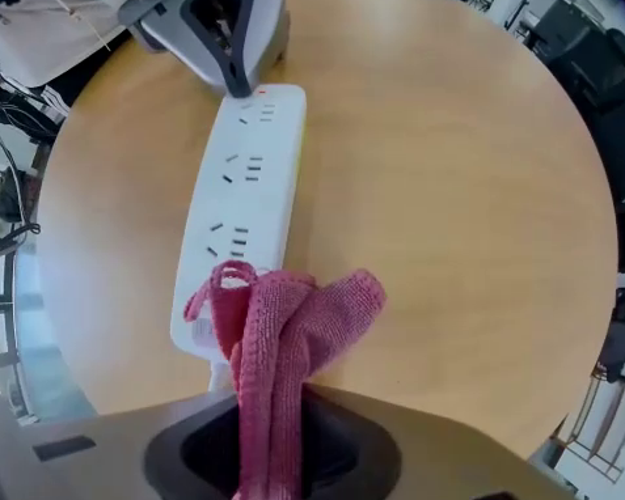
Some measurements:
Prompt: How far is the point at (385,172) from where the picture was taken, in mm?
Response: 149 millimetres

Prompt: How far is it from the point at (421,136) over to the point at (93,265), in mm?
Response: 340 millimetres

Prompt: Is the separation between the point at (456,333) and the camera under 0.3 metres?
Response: Yep

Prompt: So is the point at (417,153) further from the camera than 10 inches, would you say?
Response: Nope

